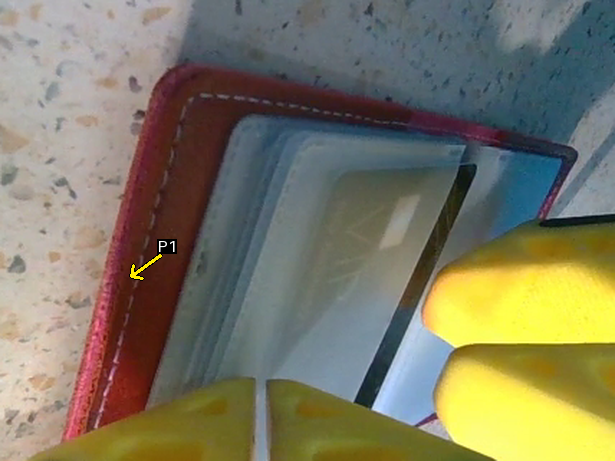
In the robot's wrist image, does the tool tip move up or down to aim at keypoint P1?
up
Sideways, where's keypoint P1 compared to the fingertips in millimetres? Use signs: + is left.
17
